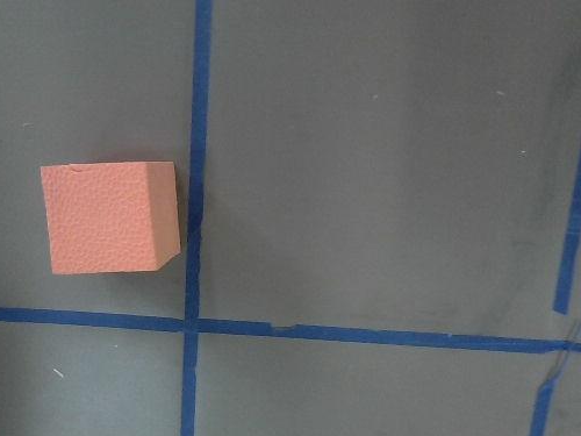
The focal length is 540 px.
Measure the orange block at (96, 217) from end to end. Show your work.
Real size ≈ 7.8 cm
Opposite edges: (47, 220), (177, 214)
Size in pixels = √((177 − 47)² + (220 − 214)²) = 130 px
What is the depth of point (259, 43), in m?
0.327
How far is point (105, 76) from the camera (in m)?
0.336
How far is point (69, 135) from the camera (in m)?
0.345
